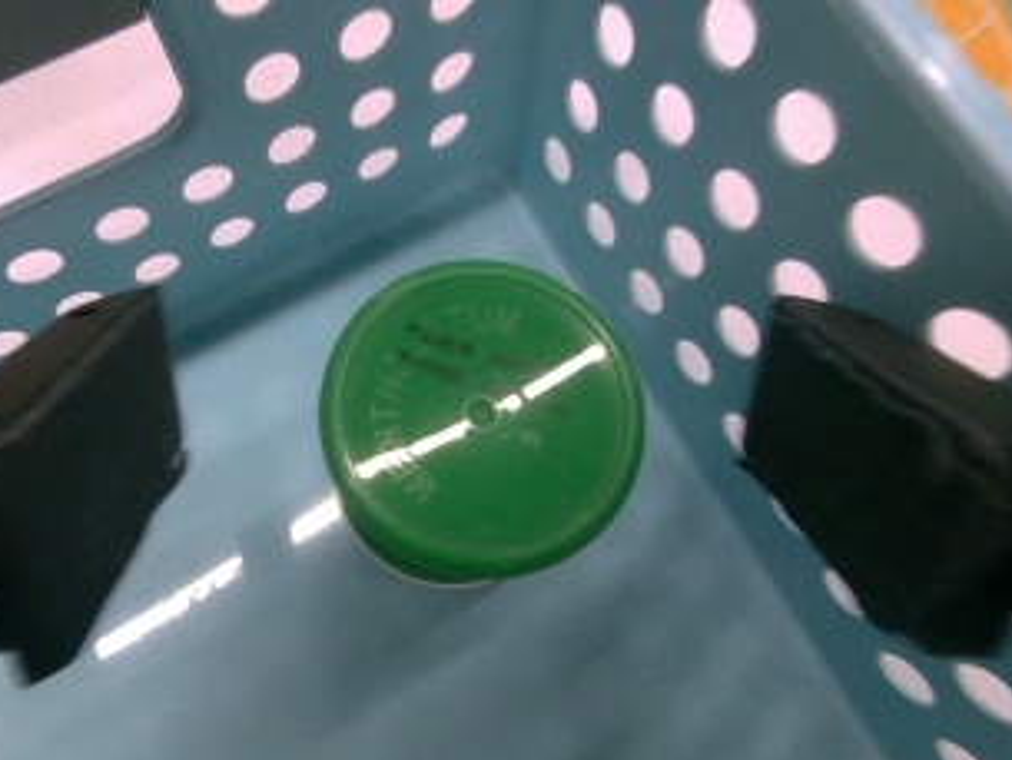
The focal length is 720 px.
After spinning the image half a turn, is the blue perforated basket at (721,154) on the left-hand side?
Yes.

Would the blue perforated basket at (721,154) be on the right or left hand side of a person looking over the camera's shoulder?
Right.

